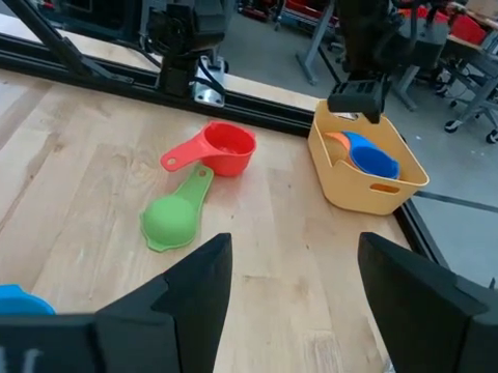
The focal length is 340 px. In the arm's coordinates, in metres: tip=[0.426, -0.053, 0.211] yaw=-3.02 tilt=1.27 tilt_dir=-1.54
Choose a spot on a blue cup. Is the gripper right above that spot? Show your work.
Blue cup: pixel (5, 299)
Where the gripper would land: below the picture
Offset right in the picture ≈ -0.147 m
Offset up in the picture ≈ 0.060 m
Picture right, in the arm's axes = (cos(yaw), sin(yaw)) = (cos(-3.02), sin(-3.02)) = (-0.993, -0.121)
Picture up, in the arm's axes = (-sin(yaw), cos(yaw)) = (0.121, -0.993)
Move = offset right · picture right + offset up · picture up = -0.147 · (-0.993, -0.121) + 0.060 · (0.121, -0.993) = (0.153, -0.042) m
New position = tip + move = (0.426, -0.053) + (0.153, -0.042) = (0.579, -0.095) m
Length of the move = √(0.153² + (-0.042)²) = 0.159 m
Lined up (within 0.02 m)? 0.159 ≥ 0.02, so no
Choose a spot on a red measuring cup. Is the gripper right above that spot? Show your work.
Red measuring cup: pixel (222, 159)
Where the gripper would land: below the picture
Offset right in the picture ≈ -0.014 m
Offset up in the picture ≈ 0.290 m
Picture right, in the arm's axes = (cos(yaw), sin(yaw)) = (cos(-3.02), sin(-3.02)) = (-0.993, -0.121)
Picture up, in the arm's axes = (-sin(yaw), cos(yaw)) = (0.121, -0.993)
Move = offset right · picture right + offset up · picture up = -0.014 · (-0.993, -0.121) + 0.290 · (0.121, -0.993) = (0.049, -0.286) m
New position = tip + move = (0.426, -0.053) + (0.049, -0.286) = (0.475, -0.339) m
Length of the move = √(0.049² + (-0.286)²) = 0.290 m
Lined up (within 0.02 m)? 0.290 ≥ 0.02, so no
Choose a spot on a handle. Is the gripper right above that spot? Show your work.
Handle: pixel (192, 150)
Where the gripper would land: below the picture
Offset right in the picture ≈ -0.052 m
Offset up in the picture ≈ 0.281 m
Picture right, in the arm's axes = (cos(yaw), sin(yaw)) = (cos(-3.02), sin(-3.02)) = (-0.993, -0.121)
Picture up, in the arm's axes = (-sin(yaw), cos(yaw)) = (0.121, -0.993)
Move = offset right · picture right + offset up · picture up = -0.052 · (-0.993, -0.121) + 0.281 · (0.121, -0.993) = (0.086, -0.273) m
New position = tip + move = (0.426, -0.053) + (0.086, -0.273) = (0.512, -0.326) m
Length of the move = √(0.086² + (-0.273)²) = 0.286 m
Lined up (within 0.02 m)? 0.286 ≥ 0.02, so no
